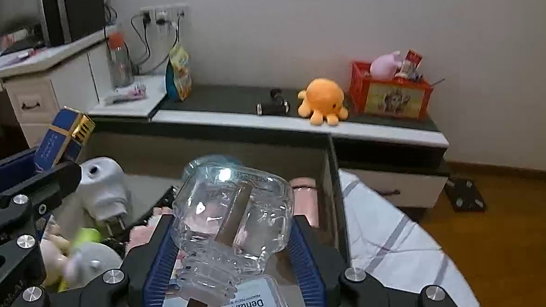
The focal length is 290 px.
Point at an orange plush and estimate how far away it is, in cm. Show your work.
Position in the image: (323, 95)
Endpoints: (323, 78), (323, 120)
Apparent size = 120 - 78 = 42 px
Actual size ≈ 15.5 cm
Depth = focal length × actual size / apparent size = 290 × 15.5 / 42 = 107.0 cm
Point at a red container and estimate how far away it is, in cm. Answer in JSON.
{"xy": [400, 98], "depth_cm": 98.9}
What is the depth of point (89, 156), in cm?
31.5
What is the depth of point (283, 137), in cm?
27.9
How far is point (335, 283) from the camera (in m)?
0.07
